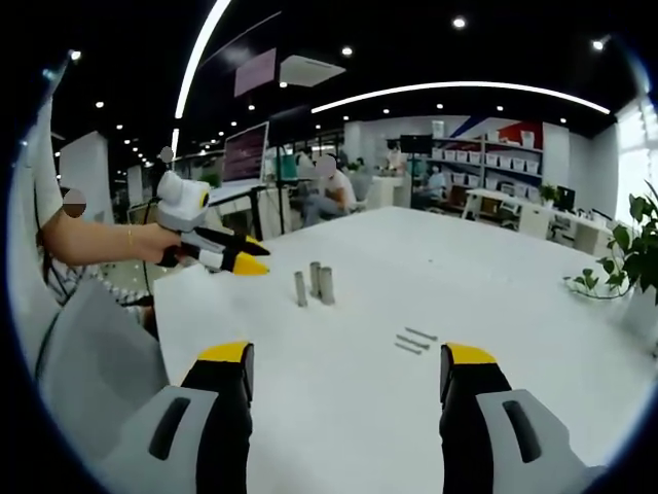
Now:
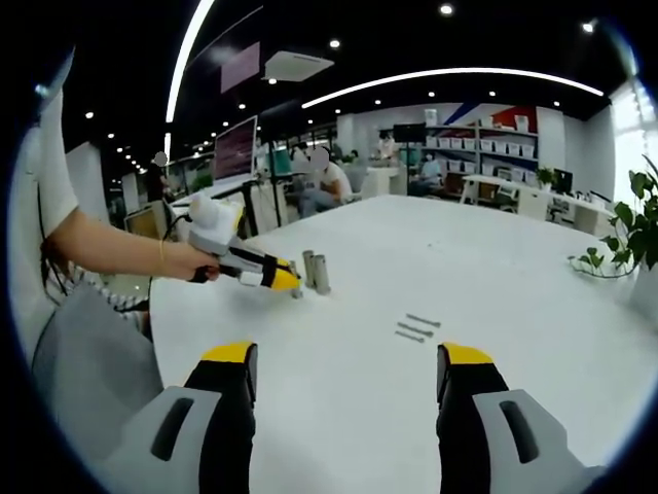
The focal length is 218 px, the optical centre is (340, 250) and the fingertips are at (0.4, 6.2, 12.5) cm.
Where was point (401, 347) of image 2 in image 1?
[400, 359]
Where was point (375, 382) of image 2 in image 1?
[375, 389]
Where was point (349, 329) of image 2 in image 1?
[351, 339]
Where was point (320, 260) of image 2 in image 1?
[326, 272]
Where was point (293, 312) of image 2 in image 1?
[297, 319]
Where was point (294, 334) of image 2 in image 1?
[297, 341]
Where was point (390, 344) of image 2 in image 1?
[389, 355]
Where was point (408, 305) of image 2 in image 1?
[408, 318]
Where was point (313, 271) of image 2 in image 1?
[319, 281]
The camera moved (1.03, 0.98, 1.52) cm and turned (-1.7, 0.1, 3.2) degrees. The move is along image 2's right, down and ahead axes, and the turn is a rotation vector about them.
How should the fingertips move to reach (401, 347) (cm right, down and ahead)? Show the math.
In image 1: (400, 359)
Lens distortion: too large to triangulate
Depth ≈ 23.9 cm
Right of the camera ≈ 7.4 cm
Down from the camera ≈ 11.8 cm
From the fingertips = (right, down, depth) − fingertips = (7.4, 11.8, 23.9) − (0.4, 6.2, 12.5) = (7.0, 5.6, 11.4) cm
Between the fingers? no
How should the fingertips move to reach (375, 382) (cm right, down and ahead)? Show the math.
In image 1: (375, 389)
Lens distortion: too large to triangulate
Depth ≈ 19.7 cm
Right of the camera ≈ 3.7 cm
Down from the camera ≈ 13.9 cm
From the fingertips = (right, down, depth) − fingertips = (3.7, 13.9, 19.7) − (0.4, 6.2, 12.5) = (3.3, 7.7, 7.2) cm
Between the fingers? no
